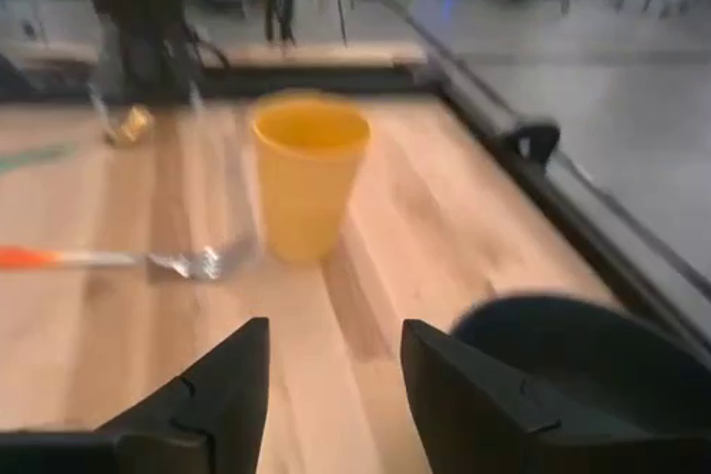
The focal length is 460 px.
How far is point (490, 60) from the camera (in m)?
3.12
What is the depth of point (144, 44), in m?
0.50
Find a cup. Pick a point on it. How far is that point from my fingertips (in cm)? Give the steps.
Where the fingertips would meet: at (338, 337), depth ≈ 10.9 cm
Cup: at (312, 133), depth ≈ 33.8 cm
Forward = object depth − fingertip depth = 33.8 − 10.9 = 22.9 cm
Right of the fingertips ≈ 0.4 cm
Down from the fingertips ≈ -11.0 cm
Distance = √(forward² + right² + down²) = √(22.9² + 0.4² + (-11.0)²) = 25.4 cm
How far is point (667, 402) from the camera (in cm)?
23.6
